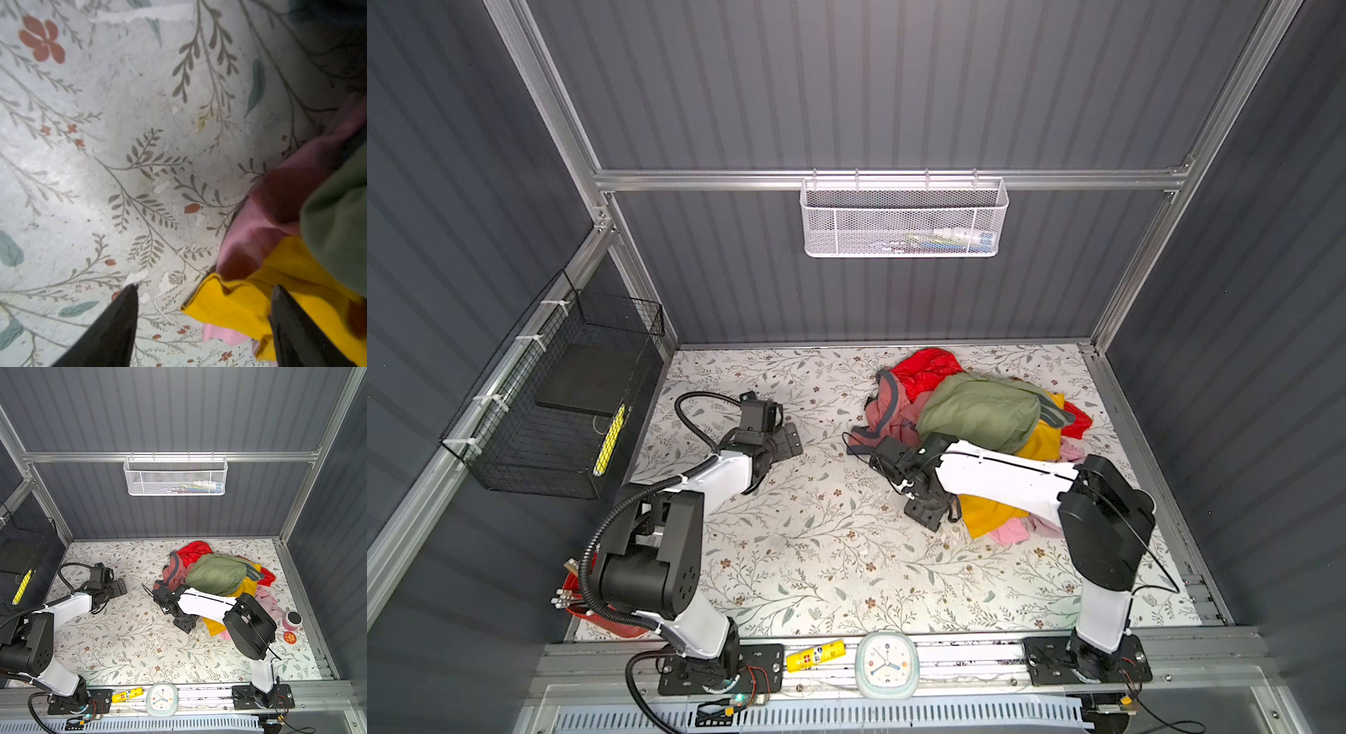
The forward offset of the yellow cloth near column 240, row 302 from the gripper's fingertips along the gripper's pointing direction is 0.025 m.
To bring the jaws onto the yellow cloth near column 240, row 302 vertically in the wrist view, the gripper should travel 0.042 m down.
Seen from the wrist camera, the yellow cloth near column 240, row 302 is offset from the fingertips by 0.024 m right.
